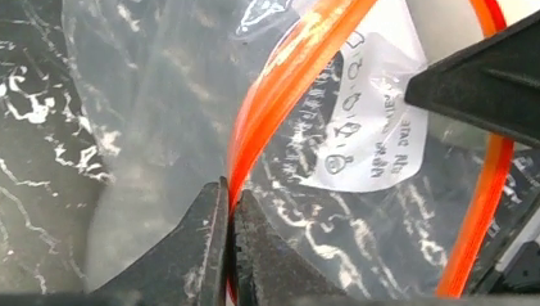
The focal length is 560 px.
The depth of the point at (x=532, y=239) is 0.630 m.
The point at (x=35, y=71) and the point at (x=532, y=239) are 0.540 m apart.
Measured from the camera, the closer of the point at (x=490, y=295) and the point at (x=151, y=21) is the point at (x=151, y=21).
